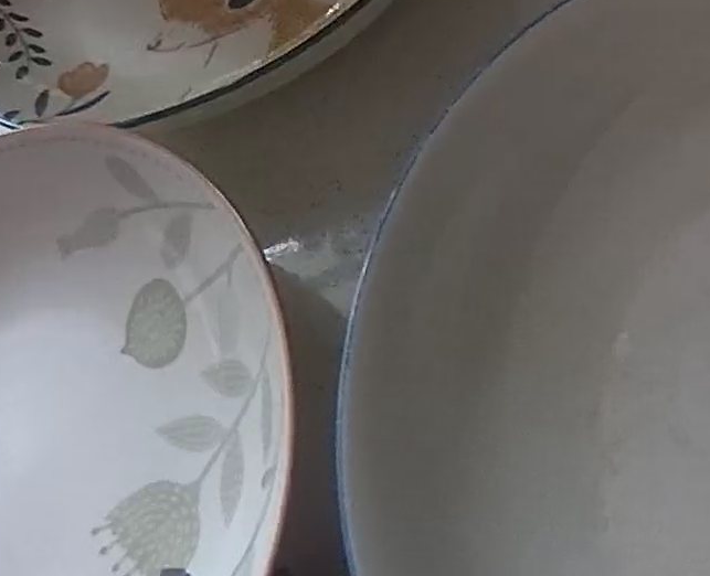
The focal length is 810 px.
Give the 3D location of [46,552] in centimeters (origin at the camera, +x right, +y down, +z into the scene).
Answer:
(-7.1, 6.1, 17.1)

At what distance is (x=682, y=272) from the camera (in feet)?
0.543

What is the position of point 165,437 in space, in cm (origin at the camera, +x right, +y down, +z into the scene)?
(-4.0, 3.2, 16.7)

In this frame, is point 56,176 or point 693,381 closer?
point 693,381

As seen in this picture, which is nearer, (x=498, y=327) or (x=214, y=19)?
(x=498, y=327)

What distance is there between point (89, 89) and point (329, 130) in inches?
3.45

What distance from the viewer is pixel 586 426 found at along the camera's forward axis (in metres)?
0.158

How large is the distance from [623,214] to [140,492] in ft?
0.395

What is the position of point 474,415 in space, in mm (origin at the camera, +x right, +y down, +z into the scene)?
(23, 24, 155)

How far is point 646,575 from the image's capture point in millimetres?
144

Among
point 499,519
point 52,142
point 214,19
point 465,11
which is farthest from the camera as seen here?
point 214,19

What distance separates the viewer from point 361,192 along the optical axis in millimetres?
210

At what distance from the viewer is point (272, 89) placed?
21.2cm

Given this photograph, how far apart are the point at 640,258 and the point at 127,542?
0.415ft

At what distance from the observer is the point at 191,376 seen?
16.7 centimetres

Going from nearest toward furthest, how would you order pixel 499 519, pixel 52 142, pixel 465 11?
pixel 499 519, pixel 52 142, pixel 465 11

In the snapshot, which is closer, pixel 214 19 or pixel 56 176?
pixel 56 176

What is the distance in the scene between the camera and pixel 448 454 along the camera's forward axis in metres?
0.151

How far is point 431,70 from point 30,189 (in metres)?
0.110

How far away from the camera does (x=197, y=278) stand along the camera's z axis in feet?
0.551

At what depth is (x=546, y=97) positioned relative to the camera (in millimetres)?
167

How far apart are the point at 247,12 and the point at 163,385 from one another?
128 millimetres

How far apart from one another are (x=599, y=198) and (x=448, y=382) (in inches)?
2.10
